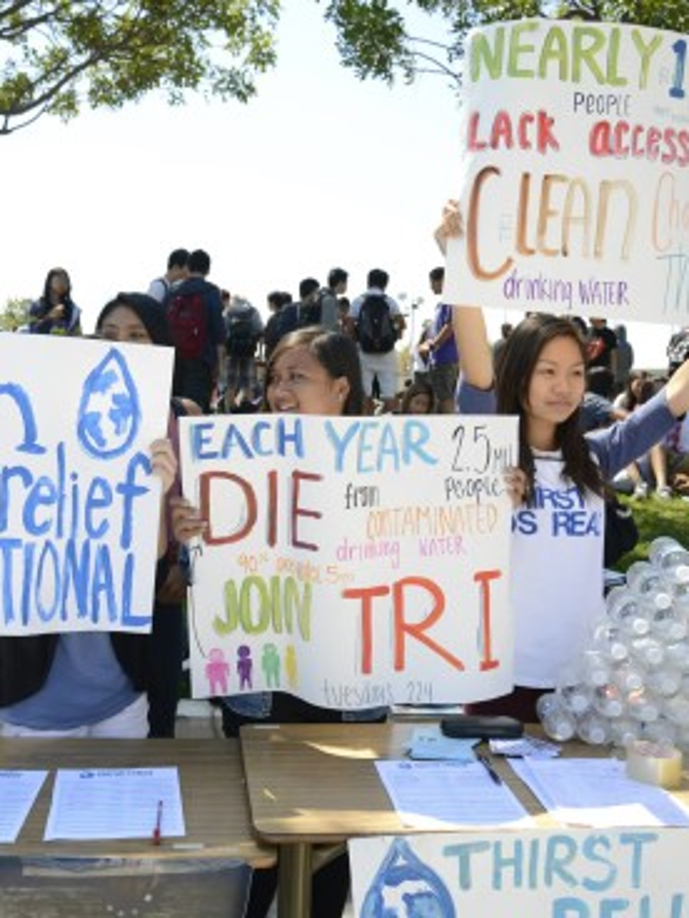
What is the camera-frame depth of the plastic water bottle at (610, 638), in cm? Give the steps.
Edges: (609, 618), (609, 663)
Physical size across the line of sight ≈ 11.0 cm
Apparent size = 663 - 618 = 45 px
Focal length ≈ 1080 px
Distance from the camera = focal length · physical size / apparent size = 1080 · 11.0 / 45 = 264.0 cm
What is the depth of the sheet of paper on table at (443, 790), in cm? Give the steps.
Edges: (376, 762), (527, 820)
Physical size across the line of sight ≈ 35.0 cm
Apparent size = √((527 - 376)² + (820 - 762)²) = 162 px
Distance from the camera = focal length · physical size / apparent size = 1080 · 35.0 / 162 = 233.3 cm
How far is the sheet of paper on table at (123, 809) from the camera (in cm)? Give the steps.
Edges: (50, 805), (183, 803)
Physical size across the line of sight ≈ 28.3 cm
Apparent size = √((183 - 50)² + (805 - 803)²) = 133 px
Distance from the camera = focal length · physical size / apparent size = 1080 · 28.3 / 133 = 229.8 cm
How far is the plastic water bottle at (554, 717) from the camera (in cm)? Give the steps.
Edges: (556, 692), (556, 742)
Physical size across the line of sight ≈ 12.5 cm
Apparent size = 742 - 692 = 50 px
Distance from the camera = focal length · physical size / apparent size = 1080 · 12.5 / 50 = 270.0 cm
